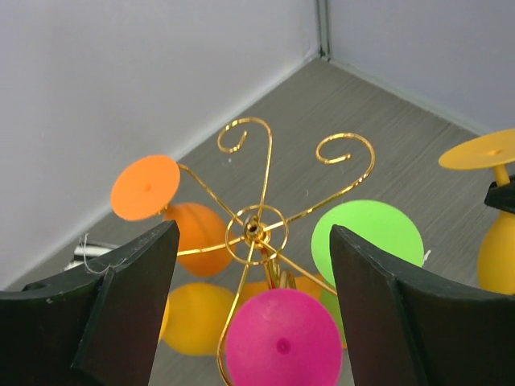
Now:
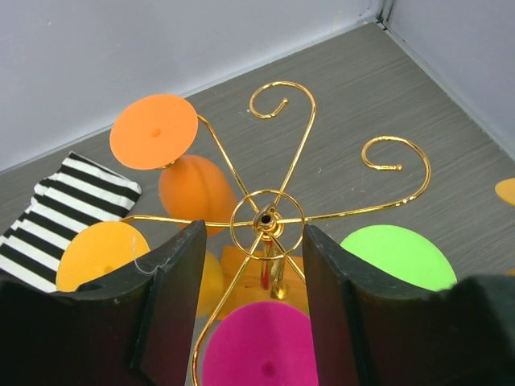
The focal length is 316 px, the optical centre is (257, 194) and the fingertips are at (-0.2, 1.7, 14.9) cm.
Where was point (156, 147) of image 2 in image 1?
[149, 199]
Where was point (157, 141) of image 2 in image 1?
[149, 194]
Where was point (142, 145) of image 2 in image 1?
[137, 200]
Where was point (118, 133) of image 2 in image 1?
[117, 196]
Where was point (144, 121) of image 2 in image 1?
[136, 181]
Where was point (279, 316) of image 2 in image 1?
[285, 299]
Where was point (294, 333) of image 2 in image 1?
[299, 309]
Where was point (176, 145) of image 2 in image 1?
[165, 192]
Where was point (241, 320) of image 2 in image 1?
[250, 310]
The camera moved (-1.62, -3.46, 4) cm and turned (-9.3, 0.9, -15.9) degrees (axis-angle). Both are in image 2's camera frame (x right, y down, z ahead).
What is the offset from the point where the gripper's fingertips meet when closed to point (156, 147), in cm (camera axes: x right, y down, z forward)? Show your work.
Match in image 1: (149, 199)
Lens distortion: small
With the camera's turn undone = (149, 199) rotated by (9.3, -0.9, 15.9) degrees = (151, 117)
Parallax in y = 117 − 147 = -30 px
Pixels from centre = 117 − 194 = -77 px
Depth = (focal length × move down − pixels from centre × move ahead) ÷ parallax = (316 × (-3.46) − (-77) × 4) ÷ (-30) = (-1093.36 − (-308)) ÷ (-30) = -785.36 ÷ (-30) = 26.2 cm
Right of the camera = (x − centre x) × depth ÷ focal length = (156 − 257) × 26.2 ÷ 316 = -8.4 cm
Down from the camera = (y − centre y) × depth ÷ focal length = (147 − 194) × 26.2 ÷ 316 = -3.9 cm
Offset = (right, down, depth) − fingertips = (-8.4, -3.9, 26.2) − (-0.2, 1.7, 14.9) = (-8.2, -5.6, 11.3) cm
Between the fingers? no
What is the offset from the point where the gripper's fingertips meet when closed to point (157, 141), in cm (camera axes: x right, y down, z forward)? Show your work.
Match in image 1: (149, 194)
Lens distortion: small
With the camera's turn undone = (149, 194) rotated by (9.3, -0.9, 15.9) degrees = (153, 111)
Parallax in y = 111 − 141 = -30 px
Pixels from centre = 111 − 194 = -83 px
Depth = (focal length × move down − pixels from centre × move ahead) ÷ parallax = (316 × (-3.46) − (-83) × 4) ÷ (-30) = (-1093.36 − (-332)) ÷ (-30) = -761.36 ÷ (-30) = 25.4 cm
Right of the camera = (x − centre x) × depth ÷ focal length = (157 − 257) × 25.4 ÷ 316 = -8.0 cm
Down from the camera = (y − centre y) × depth ÷ focal length = (141 − 194) × 25.4 ÷ 316 = -4.3 cm
Offset = (right, down, depth) − fingertips = (-8.0, -4.3, 25.4) − (-0.2, 1.7, 14.9) = (-7.8, -6.0, 10.5) cm
Between the fingers? no
